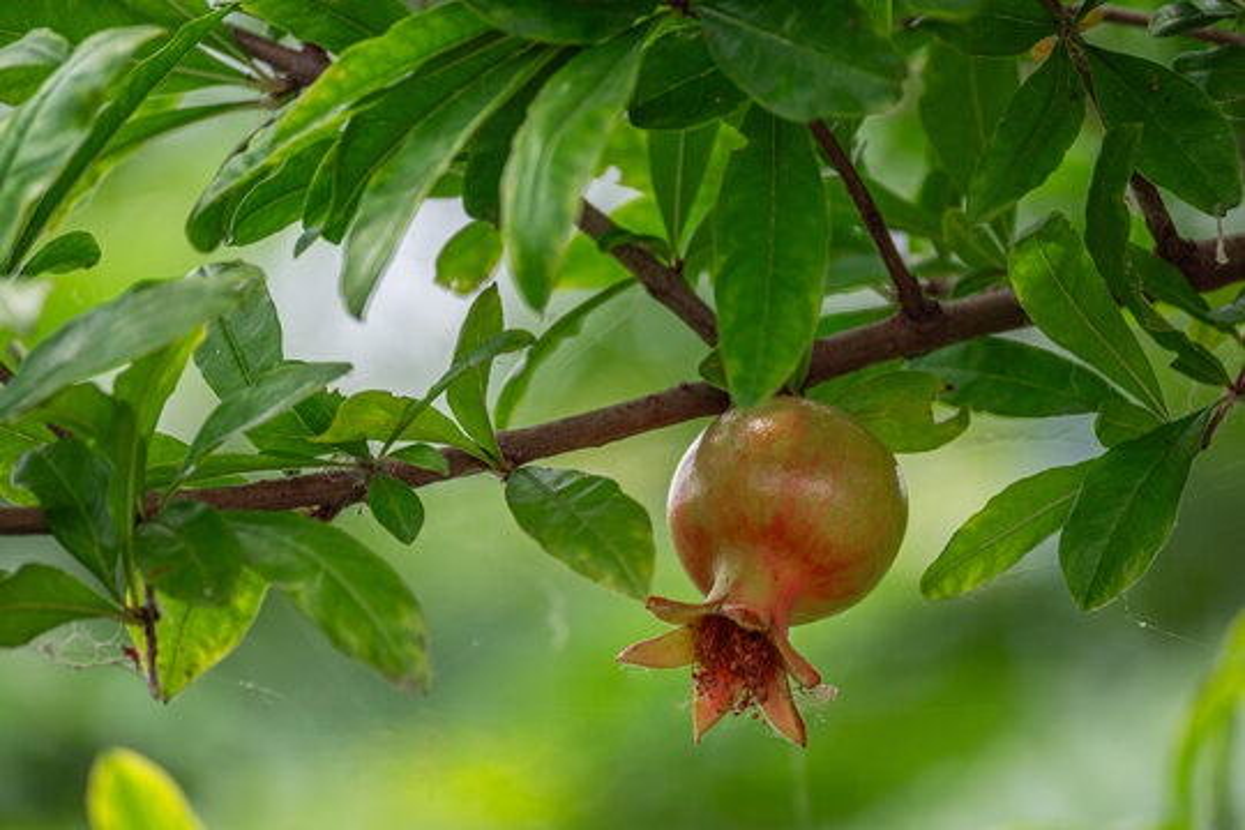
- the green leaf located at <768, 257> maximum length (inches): 2
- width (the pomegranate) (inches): 2
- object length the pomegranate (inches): 3
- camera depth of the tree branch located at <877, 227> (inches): 19
